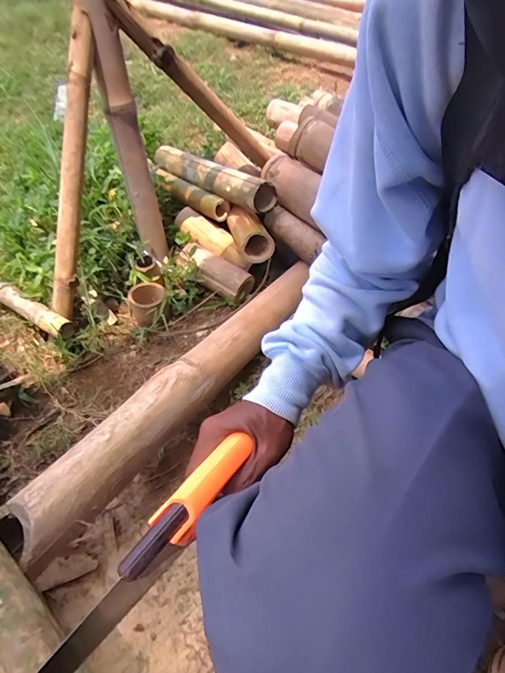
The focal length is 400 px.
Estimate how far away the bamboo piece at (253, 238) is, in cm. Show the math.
Opposite edges: (230, 209), (268, 259)
Real span ≈ 14.6 cm
Apparent span = √((268 − 230)² + (259 − 209)²) = 63 px
Distance from the camera = focal length × real span / apparent span = 400 × 14.6 / 63 = 92.7 cm
